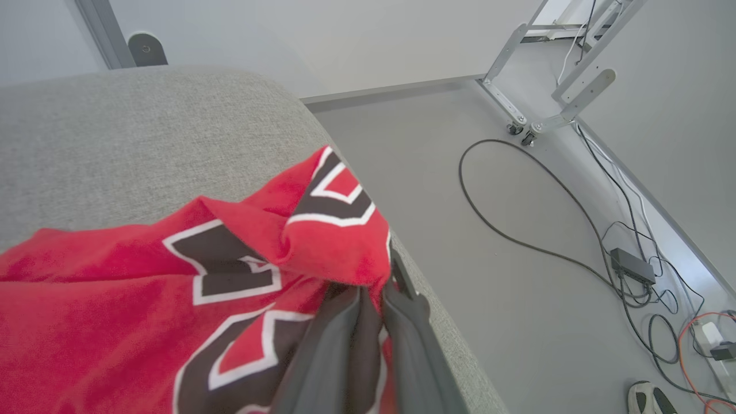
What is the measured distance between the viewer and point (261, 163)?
0.227 m

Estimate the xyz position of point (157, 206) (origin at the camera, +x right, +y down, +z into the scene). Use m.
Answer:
(-0.139, 0.001, 0.186)

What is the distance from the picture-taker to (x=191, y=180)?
0.204 meters

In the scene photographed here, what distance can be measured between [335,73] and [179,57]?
30.4 centimetres

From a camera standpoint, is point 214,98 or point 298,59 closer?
point 214,98

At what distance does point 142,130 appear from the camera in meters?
0.220

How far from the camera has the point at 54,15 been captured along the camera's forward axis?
28.6 cm

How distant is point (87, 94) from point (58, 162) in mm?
79

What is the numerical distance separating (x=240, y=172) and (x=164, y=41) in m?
0.359

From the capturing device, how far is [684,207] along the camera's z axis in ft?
2.280

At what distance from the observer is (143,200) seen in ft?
0.612

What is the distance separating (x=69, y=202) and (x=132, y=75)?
0.475 feet

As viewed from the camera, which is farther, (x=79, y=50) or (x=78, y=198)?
(x=79, y=50)

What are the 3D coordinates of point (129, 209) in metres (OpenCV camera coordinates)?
(-0.154, 0.003, 0.182)

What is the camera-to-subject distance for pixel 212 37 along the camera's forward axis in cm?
45.1

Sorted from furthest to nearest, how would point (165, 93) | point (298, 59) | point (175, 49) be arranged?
point (298, 59)
point (175, 49)
point (165, 93)

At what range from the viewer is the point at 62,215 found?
0.560 ft

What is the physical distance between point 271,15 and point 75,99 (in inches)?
13.74

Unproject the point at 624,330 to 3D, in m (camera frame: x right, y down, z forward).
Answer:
(0.575, 0.279, 0.611)

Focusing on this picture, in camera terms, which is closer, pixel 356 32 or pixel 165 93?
pixel 165 93

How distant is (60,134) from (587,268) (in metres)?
0.912

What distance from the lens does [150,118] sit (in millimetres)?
229

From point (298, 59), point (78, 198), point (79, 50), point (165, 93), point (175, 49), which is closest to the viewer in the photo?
point (78, 198)
